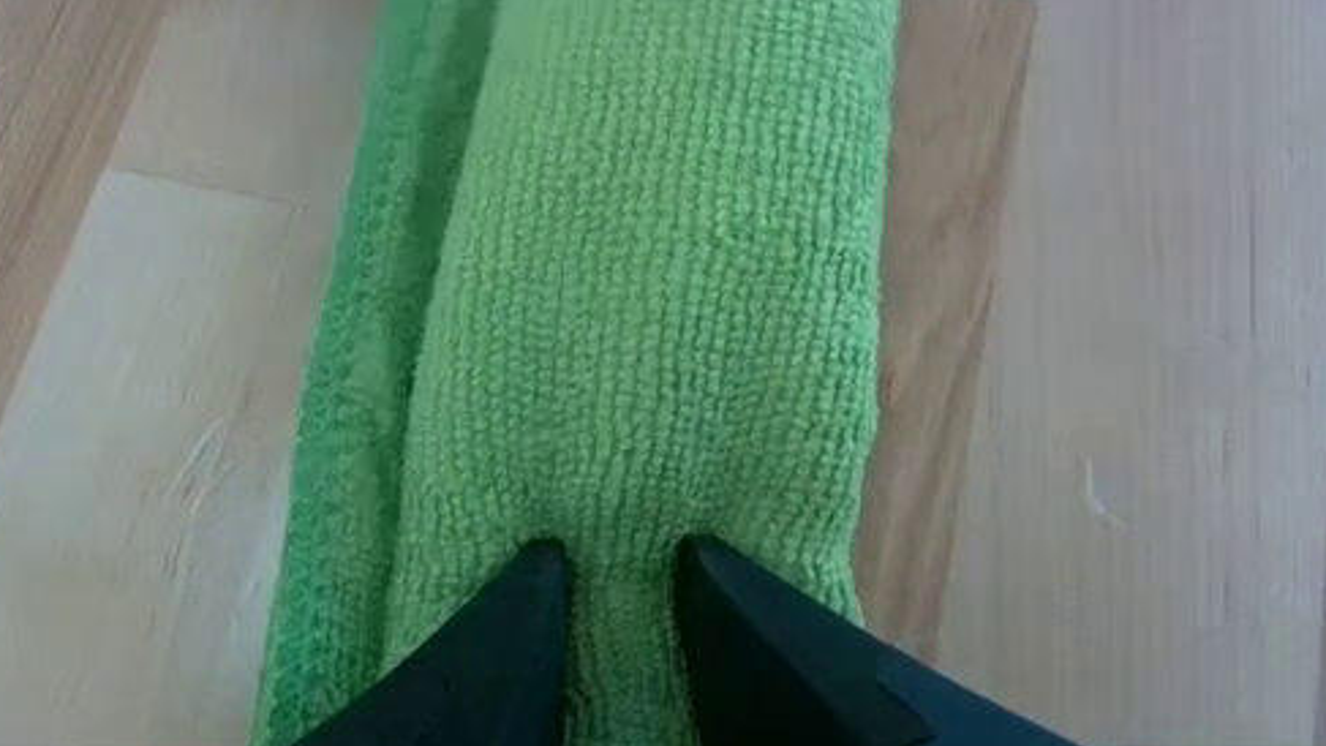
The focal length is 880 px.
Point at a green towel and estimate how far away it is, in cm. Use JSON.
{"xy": [592, 379], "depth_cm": 9.9}
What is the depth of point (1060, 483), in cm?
10.1
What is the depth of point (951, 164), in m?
0.11
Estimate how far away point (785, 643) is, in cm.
7.5
